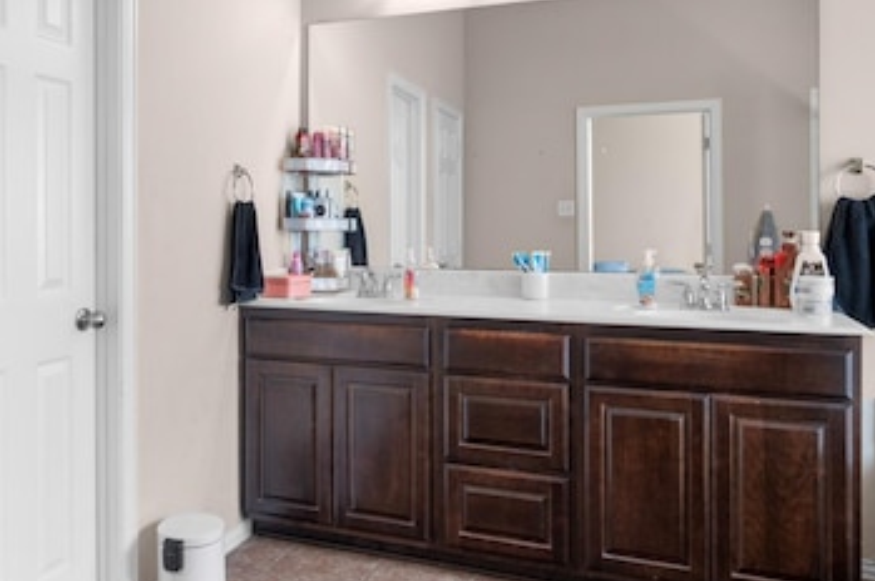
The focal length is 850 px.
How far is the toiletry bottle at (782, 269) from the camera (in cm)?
283.6
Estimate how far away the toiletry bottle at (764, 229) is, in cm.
290.2
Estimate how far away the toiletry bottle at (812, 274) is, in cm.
264.1
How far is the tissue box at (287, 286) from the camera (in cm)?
319.3
